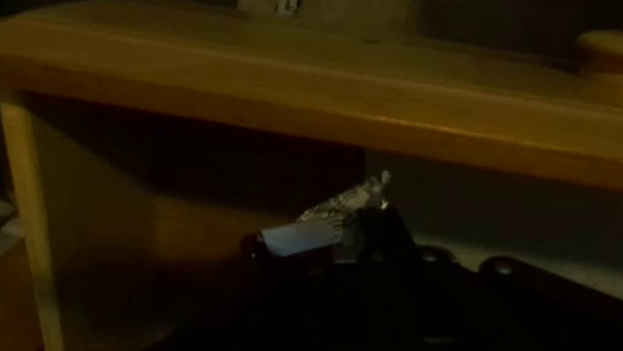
Operator: Say the depth of pixel (212, 42). I need it in millimetres. Use a full sentence.
Robot: From where the picture was taken, pixel (212, 42) is about 170mm away.
Operator: For this image, determine the depth of the brown packet at (330, 215). I need it in millimetres. Use a full sentence.
Robot: The distance between the lens and the brown packet at (330, 215) is 166mm.
Operator: Find the distance between pixel (456, 222) and the camera. I need it in millimetres. Use a full sentence.
Robot: The picture puts pixel (456, 222) at a depth of 284mm.
Operator: What is the direct line distance between pixel (569, 162) and the brown packet at (330, 215), in millimetres? Use a full sentence.
Robot: The segment joining pixel (569, 162) and the brown packet at (330, 215) has a length of 78mm.
Operator: Determine whether pixel (569, 162) or pixel (508, 4) is closer to the camera. Use a full sentence.
Robot: Looking at pixel (569, 162) and pixel (508, 4), what sits nearer the lens is pixel (569, 162).
Operator: What's the spatial distance between pixel (212, 42) and pixel (456, 222), in millimetres? Use a full sentence.
Robot: The direct distance between pixel (212, 42) and pixel (456, 222) works out to 188mm.
Operator: Can you estimate how far pixel (508, 4) is from pixel (262, 188), in millimetres? Use a full sentence.
Robot: A straight line from pixel (262, 188) to pixel (508, 4) would be 700mm long.
